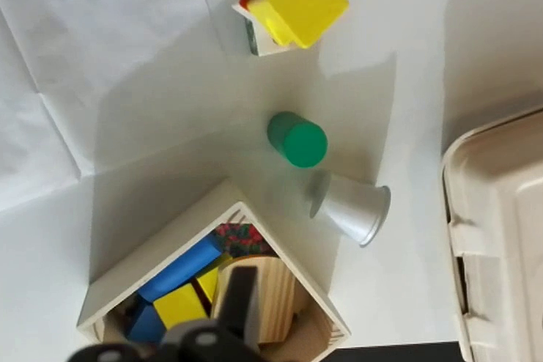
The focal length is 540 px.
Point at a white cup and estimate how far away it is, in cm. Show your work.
Position in the image: (349, 202)
Edges: (335, 228), (359, 183)
Size in the image = √((359 − 335)² + (228 − 183)²) = 51 px
Physical size ≈ 3.6 cm
Depth = focal length × physical size ÷ size in the image = 540 × 3.6 ÷ 51 = 38.1 cm
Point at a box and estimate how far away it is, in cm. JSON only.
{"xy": [538, 168], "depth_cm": 36.1}
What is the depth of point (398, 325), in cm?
47.4
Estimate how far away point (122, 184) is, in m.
0.373
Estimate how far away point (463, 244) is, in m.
0.404
